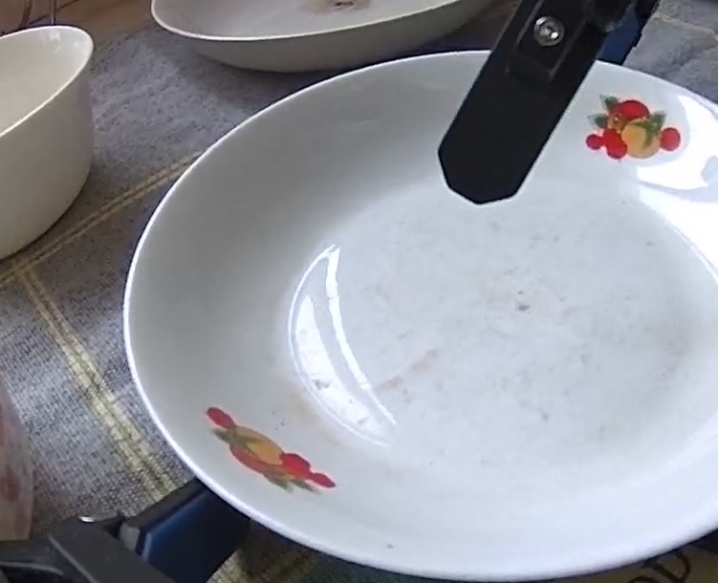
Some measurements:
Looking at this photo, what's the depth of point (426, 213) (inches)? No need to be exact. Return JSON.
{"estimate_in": 8}
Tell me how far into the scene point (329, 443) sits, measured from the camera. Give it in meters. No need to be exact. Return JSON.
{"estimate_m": 0.16}
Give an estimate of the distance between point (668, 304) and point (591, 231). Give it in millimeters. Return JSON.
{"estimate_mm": 35}
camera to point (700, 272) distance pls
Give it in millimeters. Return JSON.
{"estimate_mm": 181}
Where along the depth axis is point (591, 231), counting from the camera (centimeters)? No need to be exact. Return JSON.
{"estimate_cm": 20}
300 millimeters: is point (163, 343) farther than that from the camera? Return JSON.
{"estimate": false}
